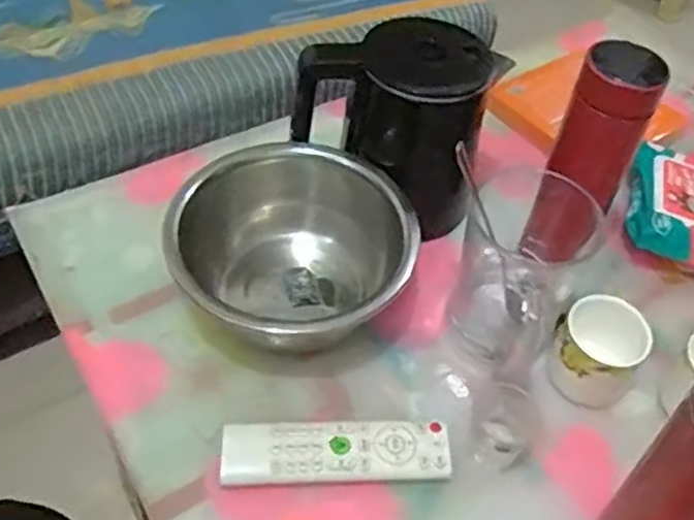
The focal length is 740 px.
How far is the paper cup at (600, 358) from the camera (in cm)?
58.7
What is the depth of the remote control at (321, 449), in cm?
53.3
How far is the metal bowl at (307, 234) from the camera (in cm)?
60.7
